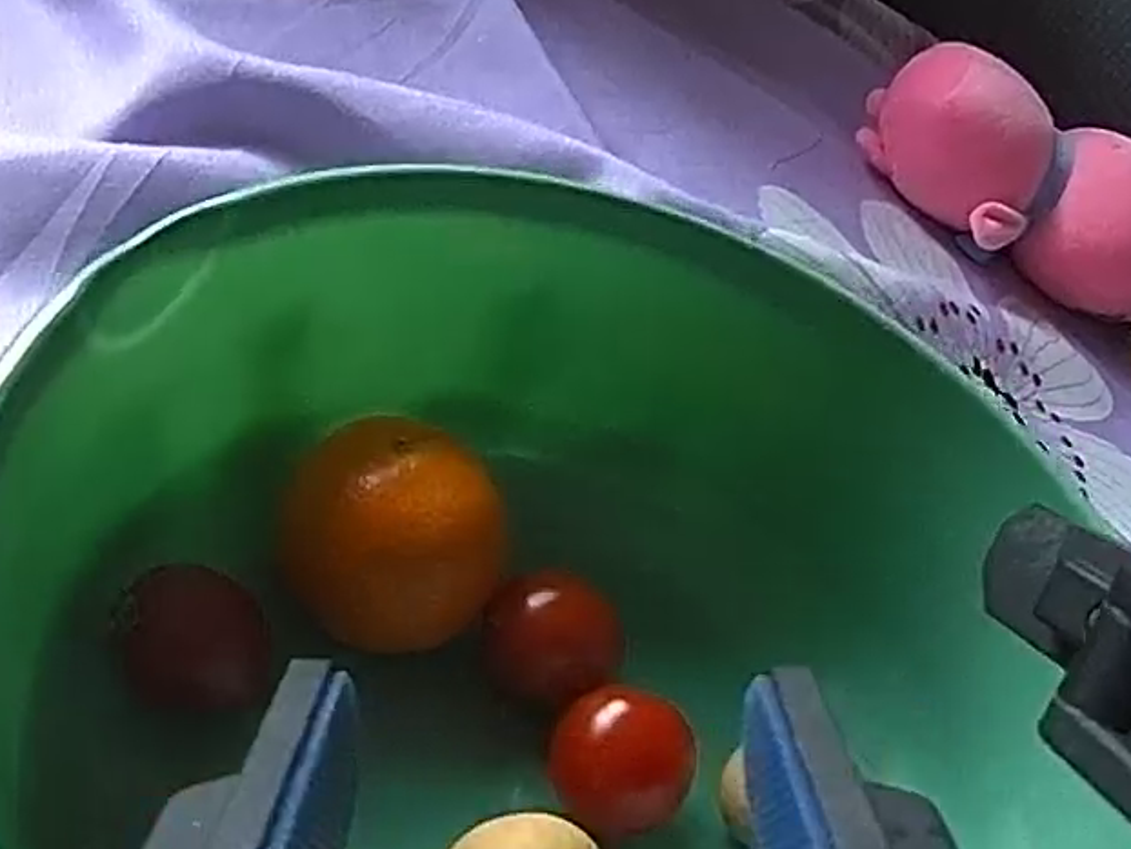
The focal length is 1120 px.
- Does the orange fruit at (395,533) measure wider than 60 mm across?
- no
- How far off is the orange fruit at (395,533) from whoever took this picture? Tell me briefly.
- That's 195 mm.
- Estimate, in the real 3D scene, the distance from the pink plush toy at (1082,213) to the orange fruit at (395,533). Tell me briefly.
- 403 mm
